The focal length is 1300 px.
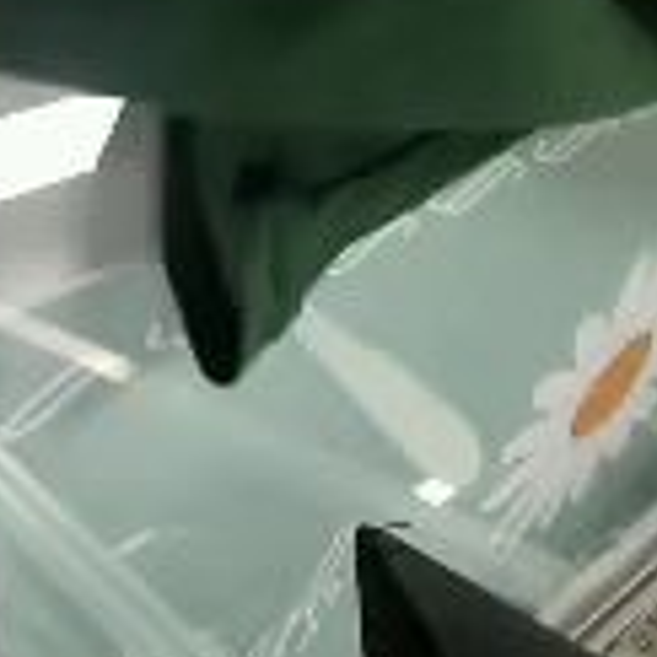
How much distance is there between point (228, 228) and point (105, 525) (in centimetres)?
5.8

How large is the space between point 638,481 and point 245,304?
0.328 metres

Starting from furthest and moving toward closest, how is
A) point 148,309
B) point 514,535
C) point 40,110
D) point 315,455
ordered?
point 514,535
point 315,455
point 148,309
point 40,110

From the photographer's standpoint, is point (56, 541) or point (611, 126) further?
point (611, 126)

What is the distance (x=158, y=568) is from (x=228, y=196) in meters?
0.083

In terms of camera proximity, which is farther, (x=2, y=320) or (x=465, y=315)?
(x=465, y=315)

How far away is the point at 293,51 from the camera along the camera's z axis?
7.69 inches

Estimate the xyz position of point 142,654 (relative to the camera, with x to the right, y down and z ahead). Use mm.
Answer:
(-38, 67, 261)

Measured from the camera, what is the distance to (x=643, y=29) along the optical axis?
0.286 m

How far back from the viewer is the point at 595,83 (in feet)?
0.913

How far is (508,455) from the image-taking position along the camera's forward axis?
37.2cm

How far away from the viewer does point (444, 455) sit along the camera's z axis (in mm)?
332

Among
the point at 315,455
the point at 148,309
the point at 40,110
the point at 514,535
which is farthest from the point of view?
the point at 514,535

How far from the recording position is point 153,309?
0.659 ft

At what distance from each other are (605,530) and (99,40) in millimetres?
392

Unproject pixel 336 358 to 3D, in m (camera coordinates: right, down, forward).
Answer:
(0.002, 0.006, 0.257)

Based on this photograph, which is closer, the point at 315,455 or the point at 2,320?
the point at 2,320

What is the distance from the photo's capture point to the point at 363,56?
0.688ft

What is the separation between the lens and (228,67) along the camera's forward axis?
185mm

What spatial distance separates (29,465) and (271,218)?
5.6 cm

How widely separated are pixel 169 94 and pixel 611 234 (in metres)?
0.185

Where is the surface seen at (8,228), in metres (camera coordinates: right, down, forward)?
(-0.042, -0.013, 0.167)

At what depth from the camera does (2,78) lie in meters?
0.154
